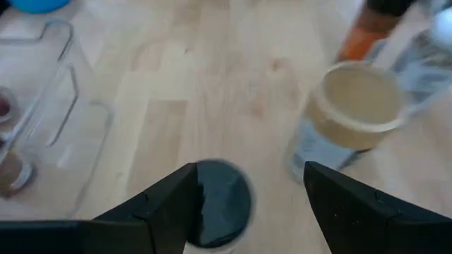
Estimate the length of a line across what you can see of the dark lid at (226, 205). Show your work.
Physical size ≈ 2.3 cm
Edges: (201, 202), (250, 209)
Apparent size = √((250 - 201)² + (209 - 202)²) = 49 px
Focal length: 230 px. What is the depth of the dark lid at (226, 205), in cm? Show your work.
Depth = focal length · physical size / apparent size = 230 · 2.3 / 49 = 10.8 cm
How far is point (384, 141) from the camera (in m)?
0.251
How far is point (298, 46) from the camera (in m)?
0.334
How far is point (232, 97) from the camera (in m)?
0.288
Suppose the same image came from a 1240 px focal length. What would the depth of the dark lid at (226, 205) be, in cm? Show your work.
Depth = focal length · physical size / apparent size = 1240 · 2.3 / 49 = 58.2 cm
